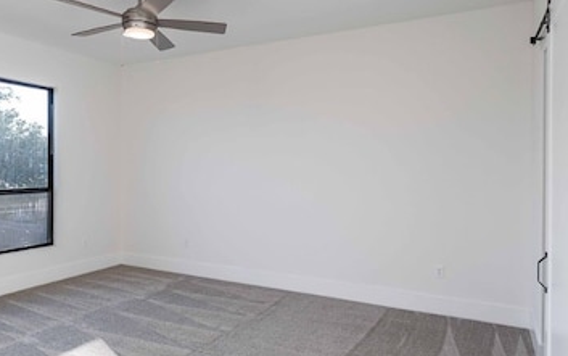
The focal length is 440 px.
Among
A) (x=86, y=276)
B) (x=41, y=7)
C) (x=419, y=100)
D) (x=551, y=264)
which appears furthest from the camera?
(x=86, y=276)

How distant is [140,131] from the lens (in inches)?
235

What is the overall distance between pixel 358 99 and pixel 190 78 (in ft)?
7.33

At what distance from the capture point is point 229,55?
537 centimetres

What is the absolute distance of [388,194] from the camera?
4.60 meters

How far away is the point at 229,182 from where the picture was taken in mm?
5403

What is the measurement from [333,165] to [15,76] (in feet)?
12.0

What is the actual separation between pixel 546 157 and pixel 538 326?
1.37m

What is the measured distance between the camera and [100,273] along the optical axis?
18.3ft

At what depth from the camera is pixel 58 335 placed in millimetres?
3549

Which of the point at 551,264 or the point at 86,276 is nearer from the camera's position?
the point at 551,264

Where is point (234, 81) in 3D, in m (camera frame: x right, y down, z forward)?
(-0.63, -1.19, 5.34)

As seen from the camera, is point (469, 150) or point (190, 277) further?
point (190, 277)

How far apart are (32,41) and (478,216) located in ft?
16.7

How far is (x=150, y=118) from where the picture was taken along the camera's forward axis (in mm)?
5887

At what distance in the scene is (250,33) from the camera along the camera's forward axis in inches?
185

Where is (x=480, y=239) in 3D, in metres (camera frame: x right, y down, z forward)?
(1.81, 0.56, 4.28)

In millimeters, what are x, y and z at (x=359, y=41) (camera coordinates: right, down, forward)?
(777, -1445, 4673)

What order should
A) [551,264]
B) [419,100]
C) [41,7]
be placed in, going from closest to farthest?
[551,264] < [41,7] < [419,100]

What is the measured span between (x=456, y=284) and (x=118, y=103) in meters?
4.79

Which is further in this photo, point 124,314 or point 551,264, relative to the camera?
point 124,314

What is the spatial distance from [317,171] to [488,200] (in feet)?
5.51

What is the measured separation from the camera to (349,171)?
4767 mm
